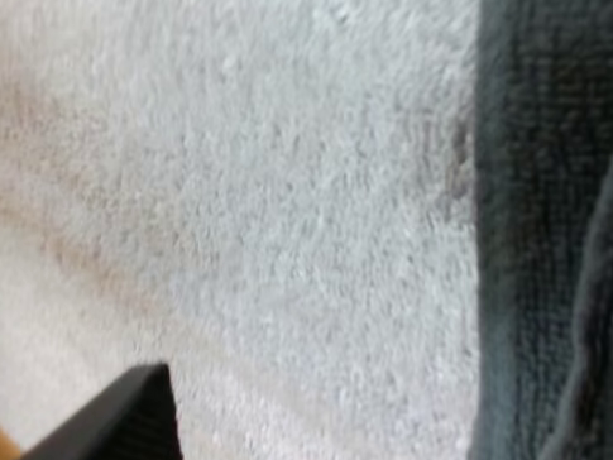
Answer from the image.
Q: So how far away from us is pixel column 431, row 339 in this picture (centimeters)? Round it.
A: 19 centimeters
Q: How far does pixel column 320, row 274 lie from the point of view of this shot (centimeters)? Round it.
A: 21 centimeters
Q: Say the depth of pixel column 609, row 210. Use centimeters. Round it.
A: 13 centimeters
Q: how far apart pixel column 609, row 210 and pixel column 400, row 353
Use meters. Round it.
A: 0.08 meters
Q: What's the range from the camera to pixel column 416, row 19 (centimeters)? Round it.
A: 16 centimeters
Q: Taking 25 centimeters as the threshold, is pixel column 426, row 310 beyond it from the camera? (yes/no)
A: no
